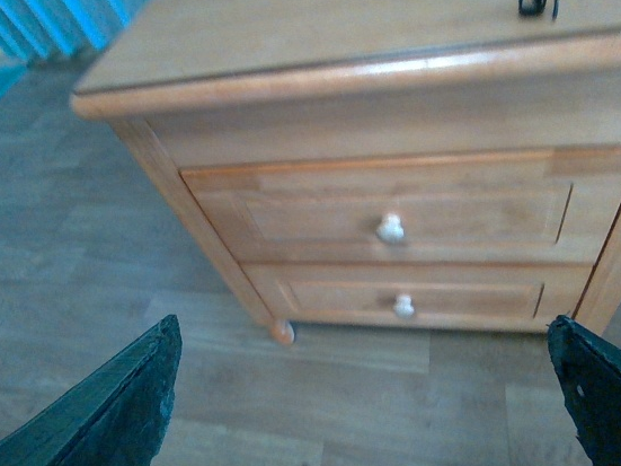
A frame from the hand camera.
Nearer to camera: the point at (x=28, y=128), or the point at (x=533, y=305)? The point at (x=533, y=305).
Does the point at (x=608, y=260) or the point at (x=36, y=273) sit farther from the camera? The point at (x=36, y=273).
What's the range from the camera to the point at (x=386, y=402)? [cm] Approximately 64.3 centimetres.
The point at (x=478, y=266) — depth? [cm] Approximately 45.0 centimetres.
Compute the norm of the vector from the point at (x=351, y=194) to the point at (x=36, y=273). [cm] Approximately 91.2 centimetres.
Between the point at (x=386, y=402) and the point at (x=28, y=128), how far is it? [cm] Approximately 148.5 centimetres.
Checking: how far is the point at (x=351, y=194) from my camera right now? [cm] Approximately 39.7 centimetres.
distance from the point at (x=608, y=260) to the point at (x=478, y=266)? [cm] Approximately 11.5 centimetres.
